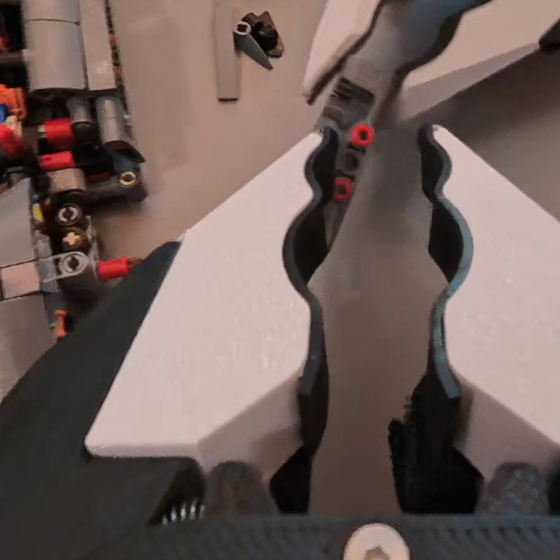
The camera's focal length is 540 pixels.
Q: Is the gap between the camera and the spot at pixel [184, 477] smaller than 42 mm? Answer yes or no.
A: No
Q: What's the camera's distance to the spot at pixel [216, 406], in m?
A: 0.073 m
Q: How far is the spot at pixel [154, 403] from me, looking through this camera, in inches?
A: 3.0 in
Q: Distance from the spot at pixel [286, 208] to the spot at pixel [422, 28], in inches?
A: 7.2 in
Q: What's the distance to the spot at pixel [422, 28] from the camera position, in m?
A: 0.234 m
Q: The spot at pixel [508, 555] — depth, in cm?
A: 5.1 cm
